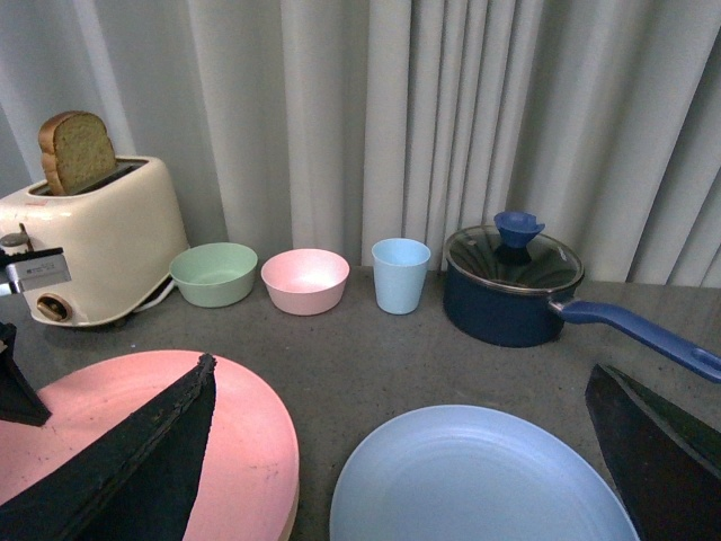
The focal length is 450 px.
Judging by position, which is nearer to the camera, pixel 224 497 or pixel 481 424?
pixel 224 497

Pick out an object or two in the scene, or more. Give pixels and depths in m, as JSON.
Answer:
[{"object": "light blue plate", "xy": [484, 479], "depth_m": 0.378}, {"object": "toaster", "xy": [85, 236], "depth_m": 0.491}]

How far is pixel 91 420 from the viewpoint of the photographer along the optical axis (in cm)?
39.3

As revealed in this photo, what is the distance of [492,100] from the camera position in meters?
0.552

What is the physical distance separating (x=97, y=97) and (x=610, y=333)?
2.526ft

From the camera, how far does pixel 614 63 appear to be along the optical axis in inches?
20.93

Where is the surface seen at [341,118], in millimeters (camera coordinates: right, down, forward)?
(-26, -212, 605)

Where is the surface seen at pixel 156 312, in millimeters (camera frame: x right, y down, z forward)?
(-268, 48, 585)

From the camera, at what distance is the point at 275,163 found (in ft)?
2.164

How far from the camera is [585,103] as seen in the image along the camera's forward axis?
21.57 inches

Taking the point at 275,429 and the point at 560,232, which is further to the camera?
the point at 560,232

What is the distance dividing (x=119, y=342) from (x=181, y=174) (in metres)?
0.285

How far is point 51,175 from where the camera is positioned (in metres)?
0.524

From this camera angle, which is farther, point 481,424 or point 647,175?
point 647,175

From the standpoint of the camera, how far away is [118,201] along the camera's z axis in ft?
1.747

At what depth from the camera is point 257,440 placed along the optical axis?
15.28 inches

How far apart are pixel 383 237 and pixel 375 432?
0.339 m

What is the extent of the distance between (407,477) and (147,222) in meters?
0.451
